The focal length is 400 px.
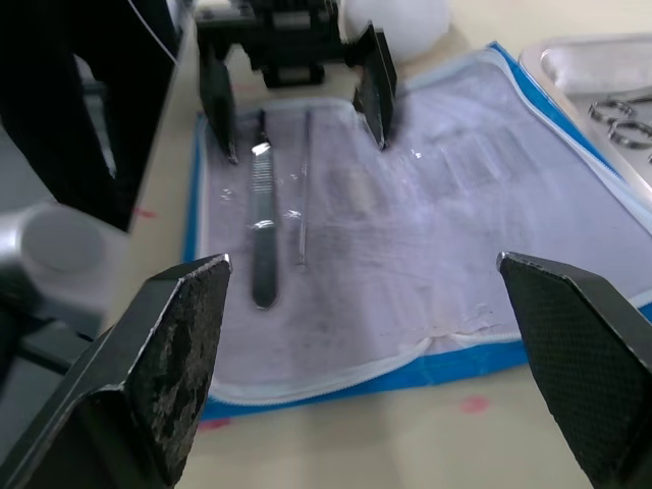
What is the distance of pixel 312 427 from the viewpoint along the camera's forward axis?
13.0cm

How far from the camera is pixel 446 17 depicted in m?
0.273

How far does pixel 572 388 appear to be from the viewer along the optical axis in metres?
0.070

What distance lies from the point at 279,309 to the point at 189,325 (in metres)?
0.080

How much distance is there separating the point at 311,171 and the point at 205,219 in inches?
2.20

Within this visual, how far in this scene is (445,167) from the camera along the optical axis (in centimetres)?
19.0

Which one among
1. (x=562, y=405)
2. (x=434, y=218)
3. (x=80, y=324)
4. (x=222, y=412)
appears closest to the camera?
(x=562, y=405)

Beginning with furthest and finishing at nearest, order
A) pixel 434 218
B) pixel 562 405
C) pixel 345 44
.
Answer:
pixel 345 44 → pixel 434 218 → pixel 562 405

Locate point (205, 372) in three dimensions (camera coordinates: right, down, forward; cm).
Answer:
(-2.4, 2.6, 7.8)

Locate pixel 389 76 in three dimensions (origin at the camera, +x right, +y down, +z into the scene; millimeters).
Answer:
(34, -88, 215)

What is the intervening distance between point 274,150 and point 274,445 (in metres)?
0.138

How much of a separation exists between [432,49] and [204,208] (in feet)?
0.630

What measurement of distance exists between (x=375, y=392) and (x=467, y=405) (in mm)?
32

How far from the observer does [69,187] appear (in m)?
0.846

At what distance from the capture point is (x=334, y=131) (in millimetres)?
214

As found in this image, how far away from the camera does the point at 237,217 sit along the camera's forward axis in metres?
0.178

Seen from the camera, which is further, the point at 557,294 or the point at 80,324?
the point at 80,324

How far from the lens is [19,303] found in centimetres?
29.9

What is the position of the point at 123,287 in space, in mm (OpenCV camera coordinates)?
(-83, 20, 161)

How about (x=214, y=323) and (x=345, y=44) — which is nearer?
(x=214, y=323)

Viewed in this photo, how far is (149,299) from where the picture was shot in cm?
6.7

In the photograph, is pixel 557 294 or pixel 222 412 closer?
pixel 557 294

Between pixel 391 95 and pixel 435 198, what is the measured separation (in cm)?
6.6
